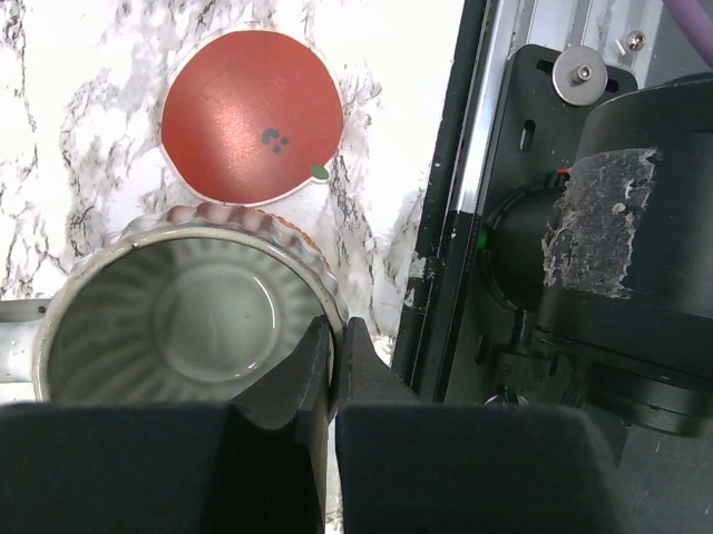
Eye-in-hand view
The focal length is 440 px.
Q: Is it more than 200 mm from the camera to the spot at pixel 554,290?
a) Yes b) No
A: b)
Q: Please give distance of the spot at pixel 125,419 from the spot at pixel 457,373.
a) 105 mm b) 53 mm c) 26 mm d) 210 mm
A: d)
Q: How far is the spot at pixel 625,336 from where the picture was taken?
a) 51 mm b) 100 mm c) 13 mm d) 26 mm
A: b)
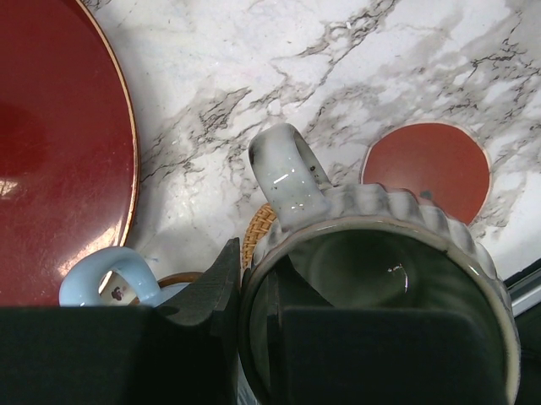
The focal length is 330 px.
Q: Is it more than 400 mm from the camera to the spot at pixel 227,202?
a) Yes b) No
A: b)
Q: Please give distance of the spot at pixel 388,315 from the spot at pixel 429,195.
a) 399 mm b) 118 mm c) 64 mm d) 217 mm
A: d)
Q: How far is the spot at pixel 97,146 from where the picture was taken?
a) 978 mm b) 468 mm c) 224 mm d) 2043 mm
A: c)
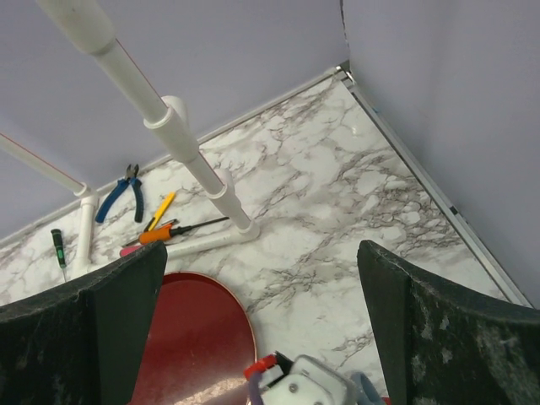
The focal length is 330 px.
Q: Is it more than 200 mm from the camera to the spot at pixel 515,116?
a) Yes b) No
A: a)
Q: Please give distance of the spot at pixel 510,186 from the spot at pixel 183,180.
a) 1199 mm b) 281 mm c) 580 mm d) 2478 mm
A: c)
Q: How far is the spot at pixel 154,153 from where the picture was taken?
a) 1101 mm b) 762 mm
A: b)
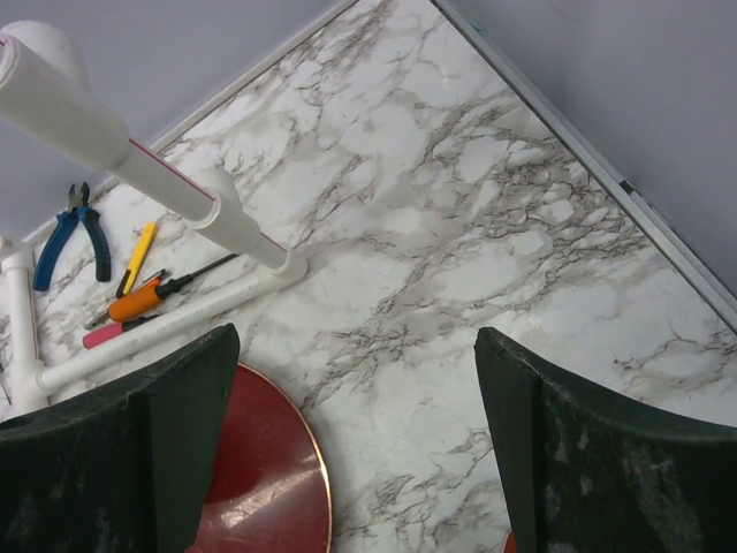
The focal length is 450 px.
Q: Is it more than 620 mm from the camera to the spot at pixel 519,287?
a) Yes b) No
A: b)
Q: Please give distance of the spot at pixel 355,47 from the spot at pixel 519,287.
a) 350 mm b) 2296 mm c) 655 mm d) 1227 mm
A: a)
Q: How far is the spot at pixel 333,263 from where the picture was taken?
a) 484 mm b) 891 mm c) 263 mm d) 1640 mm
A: a)
